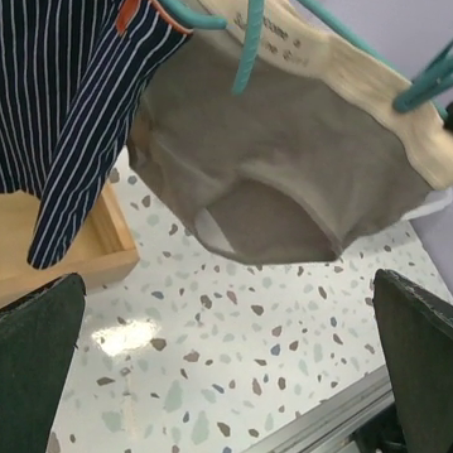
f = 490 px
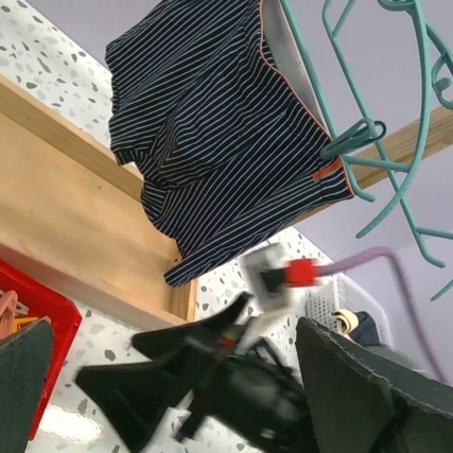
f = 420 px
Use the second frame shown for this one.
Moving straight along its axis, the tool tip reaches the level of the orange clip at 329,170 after twenty-three centimetres.
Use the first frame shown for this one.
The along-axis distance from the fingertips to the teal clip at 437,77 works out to seventeen centimetres.
